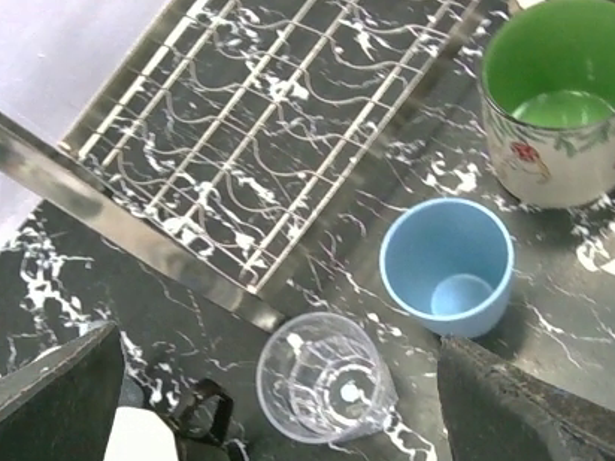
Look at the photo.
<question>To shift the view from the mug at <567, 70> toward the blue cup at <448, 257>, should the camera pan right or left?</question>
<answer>left</answer>
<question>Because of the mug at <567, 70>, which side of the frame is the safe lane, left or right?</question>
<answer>left</answer>
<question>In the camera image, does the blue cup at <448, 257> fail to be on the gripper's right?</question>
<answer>no</answer>
